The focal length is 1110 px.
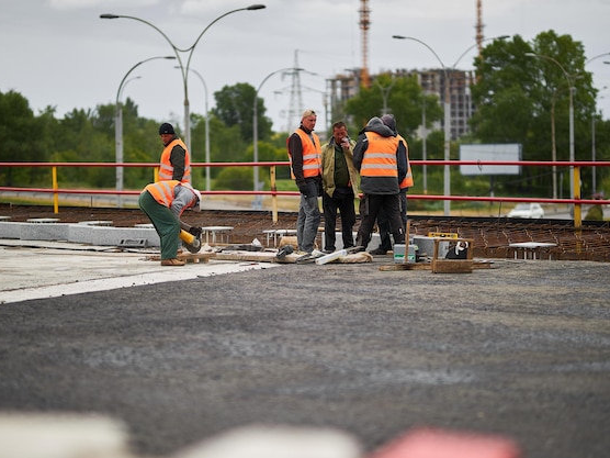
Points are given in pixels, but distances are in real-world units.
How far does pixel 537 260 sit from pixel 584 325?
20.1ft

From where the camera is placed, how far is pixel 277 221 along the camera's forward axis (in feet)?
67.6

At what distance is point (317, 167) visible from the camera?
14.6 m

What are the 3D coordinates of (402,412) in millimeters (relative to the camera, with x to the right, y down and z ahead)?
(486, 916, 5574)

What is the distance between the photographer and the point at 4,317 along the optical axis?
8739mm

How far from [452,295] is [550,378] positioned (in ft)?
12.9

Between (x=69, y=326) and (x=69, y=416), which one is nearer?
(x=69, y=416)

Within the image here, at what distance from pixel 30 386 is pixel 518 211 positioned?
210 feet

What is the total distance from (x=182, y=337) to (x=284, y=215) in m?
14.2

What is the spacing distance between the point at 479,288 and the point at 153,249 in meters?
7.04

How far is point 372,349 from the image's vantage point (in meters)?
7.34

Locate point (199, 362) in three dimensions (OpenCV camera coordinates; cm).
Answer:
(-65, 82, 685)

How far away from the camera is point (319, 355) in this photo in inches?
281

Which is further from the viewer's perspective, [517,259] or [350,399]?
[517,259]

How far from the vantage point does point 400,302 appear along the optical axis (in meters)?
9.81

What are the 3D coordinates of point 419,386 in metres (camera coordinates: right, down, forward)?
(0.64, 0.87, 6.18)

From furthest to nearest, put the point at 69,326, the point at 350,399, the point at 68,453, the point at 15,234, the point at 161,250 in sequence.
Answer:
the point at 15,234 → the point at 161,250 → the point at 69,326 → the point at 350,399 → the point at 68,453

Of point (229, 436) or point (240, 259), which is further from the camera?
point (240, 259)

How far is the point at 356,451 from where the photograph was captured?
488 cm

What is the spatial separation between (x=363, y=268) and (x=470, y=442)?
818 centimetres

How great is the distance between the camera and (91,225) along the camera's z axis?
2008cm

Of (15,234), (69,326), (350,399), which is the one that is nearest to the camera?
(350,399)

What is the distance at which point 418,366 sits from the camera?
22.2ft
